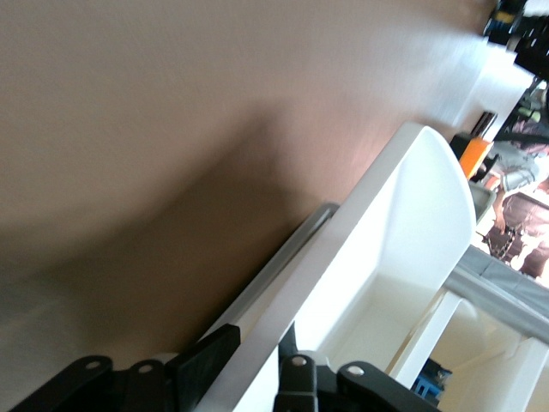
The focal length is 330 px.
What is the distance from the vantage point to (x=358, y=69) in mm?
280

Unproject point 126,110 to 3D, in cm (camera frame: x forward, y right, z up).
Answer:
(15.0, -6.8, 4.5)

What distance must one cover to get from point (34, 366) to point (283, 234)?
0.719ft

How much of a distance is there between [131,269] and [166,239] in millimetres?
28

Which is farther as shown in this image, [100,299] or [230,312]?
[230,312]

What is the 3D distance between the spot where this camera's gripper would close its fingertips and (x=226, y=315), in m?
0.145

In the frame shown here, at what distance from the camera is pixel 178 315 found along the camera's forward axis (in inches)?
10.73

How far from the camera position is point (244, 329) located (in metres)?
0.288

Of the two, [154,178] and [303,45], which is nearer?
[154,178]

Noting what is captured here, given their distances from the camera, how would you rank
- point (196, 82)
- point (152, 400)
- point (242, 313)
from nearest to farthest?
1. point (152, 400)
2. point (196, 82)
3. point (242, 313)

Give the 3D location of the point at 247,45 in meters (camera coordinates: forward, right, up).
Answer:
(0.181, -0.016, 0.089)

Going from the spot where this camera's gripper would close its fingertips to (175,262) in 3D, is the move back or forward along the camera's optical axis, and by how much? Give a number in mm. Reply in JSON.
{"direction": "forward", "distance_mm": 68}

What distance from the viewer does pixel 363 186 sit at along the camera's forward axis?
6.81 inches

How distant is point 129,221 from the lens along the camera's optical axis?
7.24 inches

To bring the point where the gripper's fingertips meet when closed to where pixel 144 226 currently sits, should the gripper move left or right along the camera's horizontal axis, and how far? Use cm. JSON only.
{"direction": "left", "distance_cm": 6.7}

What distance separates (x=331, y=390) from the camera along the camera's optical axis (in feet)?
0.354

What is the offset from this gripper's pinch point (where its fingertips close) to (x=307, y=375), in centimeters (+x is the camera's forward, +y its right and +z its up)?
(-5.7, 2.0, 0.8)

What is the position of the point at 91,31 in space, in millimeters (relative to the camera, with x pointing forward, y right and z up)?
(123, -69, 67)

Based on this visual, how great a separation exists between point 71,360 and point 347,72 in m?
0.285

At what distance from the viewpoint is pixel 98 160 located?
152 mm

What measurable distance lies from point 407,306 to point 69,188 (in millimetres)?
299

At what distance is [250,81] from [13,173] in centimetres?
12.6

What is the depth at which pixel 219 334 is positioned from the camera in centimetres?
14.2

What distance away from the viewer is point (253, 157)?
237 mm

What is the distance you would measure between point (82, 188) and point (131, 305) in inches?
4.03

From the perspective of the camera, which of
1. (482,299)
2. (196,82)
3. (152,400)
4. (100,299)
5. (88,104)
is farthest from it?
(482,299)

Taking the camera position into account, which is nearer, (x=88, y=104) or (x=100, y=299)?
(x=88, y=104)
